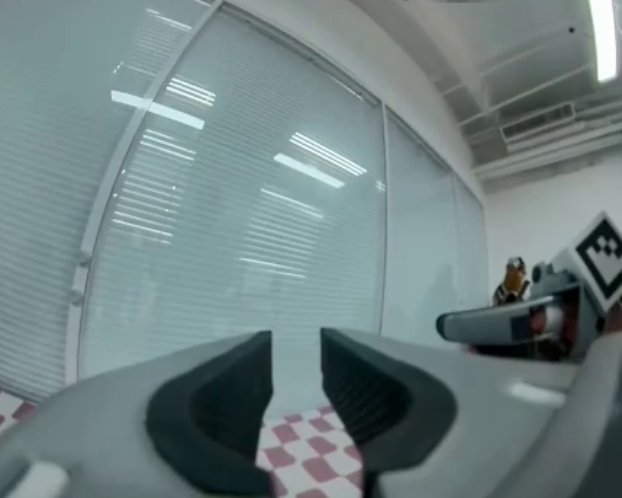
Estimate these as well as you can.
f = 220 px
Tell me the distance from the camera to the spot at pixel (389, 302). 114.6 centimeters.
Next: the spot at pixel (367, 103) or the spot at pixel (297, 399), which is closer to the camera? The spot at pixel (297, 399).
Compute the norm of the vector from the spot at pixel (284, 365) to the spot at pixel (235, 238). 48.8 centimeters.
